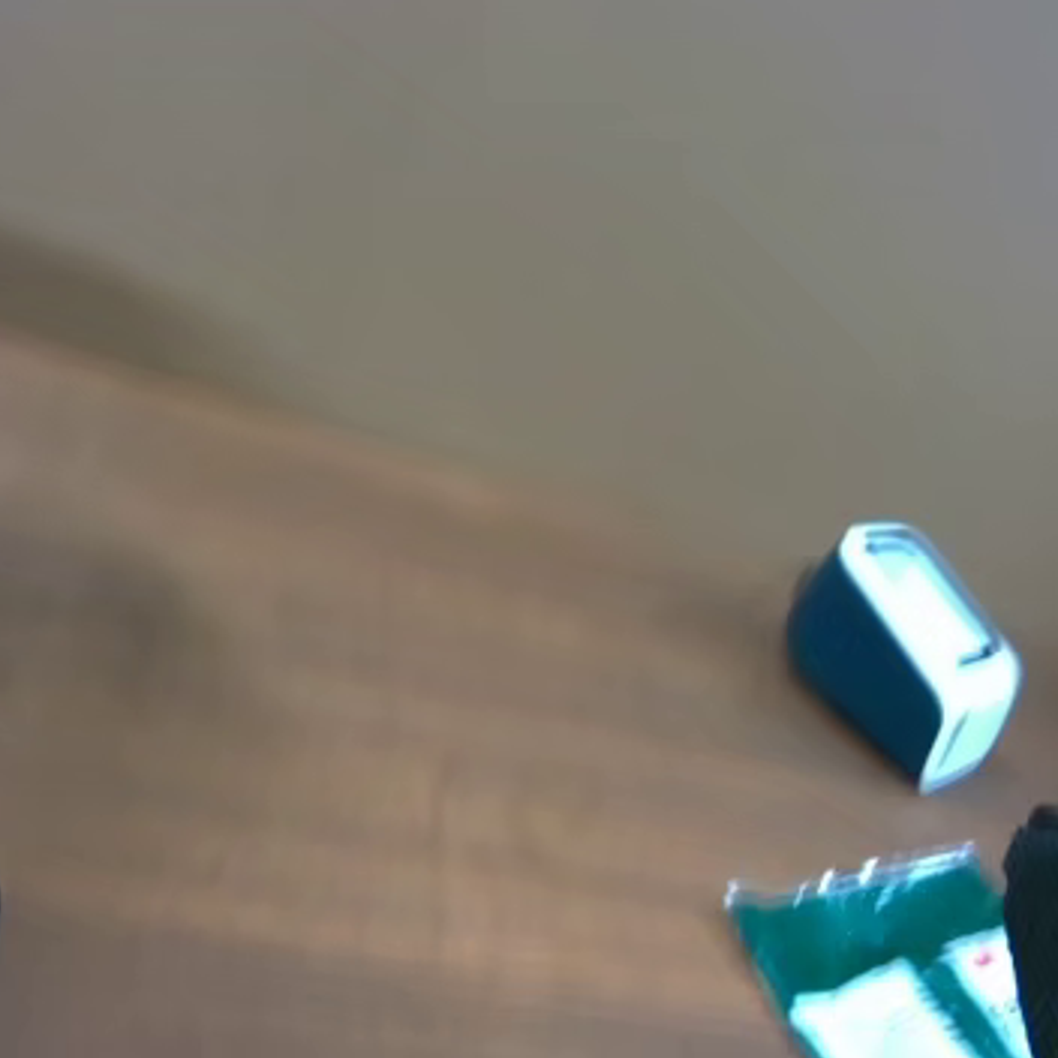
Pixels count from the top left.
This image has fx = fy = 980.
- Is the scanner's width under 30 cm? Answer yes or no.
- yes
- What's the distance from my viewpoint to the scanner?
- about 49.5 cm
